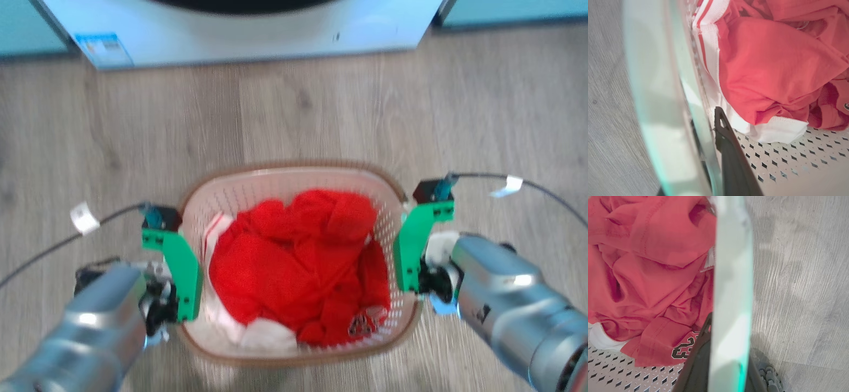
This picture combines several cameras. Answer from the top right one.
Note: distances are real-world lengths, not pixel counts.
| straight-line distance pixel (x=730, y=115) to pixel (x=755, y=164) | 0.067 metres |
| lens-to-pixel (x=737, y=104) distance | 0.136 metres |
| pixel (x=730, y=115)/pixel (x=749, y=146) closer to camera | pixel (x=730, y=115) |
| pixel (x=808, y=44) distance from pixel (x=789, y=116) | 0.086 metres |
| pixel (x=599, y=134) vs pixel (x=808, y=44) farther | pixel (x=599, y=134) |
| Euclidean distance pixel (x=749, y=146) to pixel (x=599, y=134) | 0.382 metres |
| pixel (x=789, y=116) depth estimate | 0.170 metres |
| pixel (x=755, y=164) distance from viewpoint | 0.160 metres |
